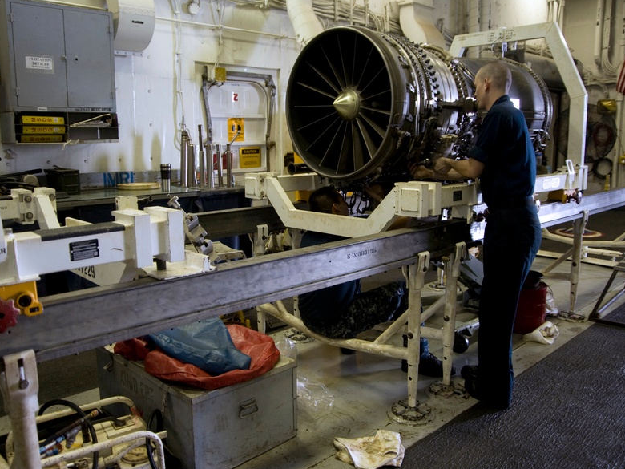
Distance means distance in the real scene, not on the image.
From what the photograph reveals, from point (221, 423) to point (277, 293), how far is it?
0.62m

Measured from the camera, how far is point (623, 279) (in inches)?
191

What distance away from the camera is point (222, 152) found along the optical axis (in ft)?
17.2

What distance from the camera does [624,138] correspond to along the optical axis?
864 cm

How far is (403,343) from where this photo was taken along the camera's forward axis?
3403 millimetres

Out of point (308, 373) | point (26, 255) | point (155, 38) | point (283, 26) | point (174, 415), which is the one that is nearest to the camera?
point (26, 255)

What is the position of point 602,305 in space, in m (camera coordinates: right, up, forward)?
(2.17, -0.53, 4.08)

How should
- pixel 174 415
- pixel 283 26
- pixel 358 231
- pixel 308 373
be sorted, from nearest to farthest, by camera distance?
pixel 174 415 → pixel 358 231 → pixel 308 373 → pixel 283 26

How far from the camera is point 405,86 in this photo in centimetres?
235

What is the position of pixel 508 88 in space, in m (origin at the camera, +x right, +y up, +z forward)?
(0.93, 0.69, 2.56)

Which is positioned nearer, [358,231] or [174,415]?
[174,415]

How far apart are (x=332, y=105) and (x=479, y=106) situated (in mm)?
721

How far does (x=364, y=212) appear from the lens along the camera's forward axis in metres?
3.29

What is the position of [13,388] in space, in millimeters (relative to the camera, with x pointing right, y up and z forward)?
(-708, -364, 1275)

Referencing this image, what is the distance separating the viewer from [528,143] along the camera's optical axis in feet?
8.00

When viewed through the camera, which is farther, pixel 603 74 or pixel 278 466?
pixel 603 74

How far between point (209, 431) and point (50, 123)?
110 inches

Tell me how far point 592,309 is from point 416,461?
2.45 meters

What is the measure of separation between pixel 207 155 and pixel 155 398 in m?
2.84

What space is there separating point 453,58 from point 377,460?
2.16 metres

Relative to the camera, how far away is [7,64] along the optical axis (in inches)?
144

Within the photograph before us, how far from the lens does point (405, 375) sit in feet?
9.71

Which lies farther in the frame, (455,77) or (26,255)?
(455,77)
